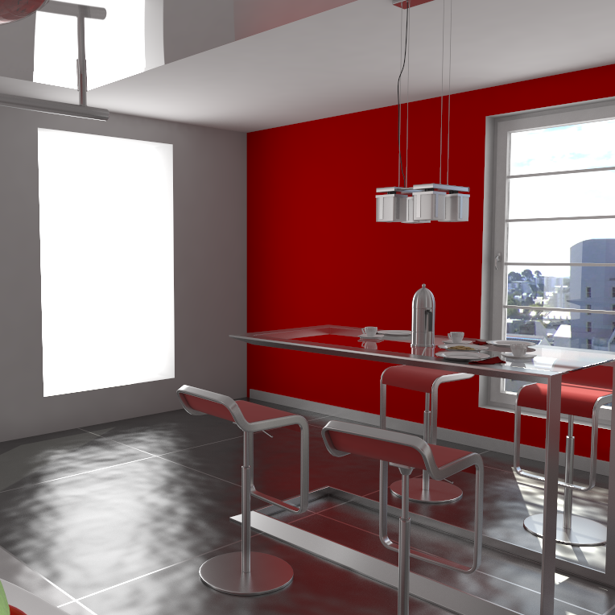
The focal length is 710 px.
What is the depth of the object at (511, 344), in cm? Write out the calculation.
Edge pixels: (486, 342), (536, 344)
Physical span ≈ 23.1 cm
Span in pixels = sqrt((536 - 486)^2 + (344 - 342)^2) = 50 px
Distance from the camera = focal length * physical span / span in pixels = 710 * 23.1 / 50 = 328.0 cm
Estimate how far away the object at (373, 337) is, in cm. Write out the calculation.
Edge pixels: (358, 335), (385, 336)
Physical span ≈ 13.3 cm
Span in pixels = sqrt((385 - 358)^2 + (336 - 335)^2) = 27 px
Distance from the camera = focal length * physical span / span in pixels = 710 * 13.3 / 27 = 349.7 cm
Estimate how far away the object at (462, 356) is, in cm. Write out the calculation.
Edge pixels: (435, 355), (490, 356)
Physical span ≈ 22.0 cm
Span in pixels = sqrt((490 - 435)^2 + (356 - 355)^2) = 55 px
Distance from the camera = focal length * physical span / span in pixels = 710 * 22.0 / 55 = 284.0 cm
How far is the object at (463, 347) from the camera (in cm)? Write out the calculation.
Edge pixels: (439, 346), (487, 347)
Physical span ≈ 21.0 cm
Span in pixels = sqrt((487 - 439)^2 + (347 - 346)^2) = 48 px
Distance from the camera = focal length * physical span / span in pixels = 710 * 21.0 / 48 = 310.6 cm
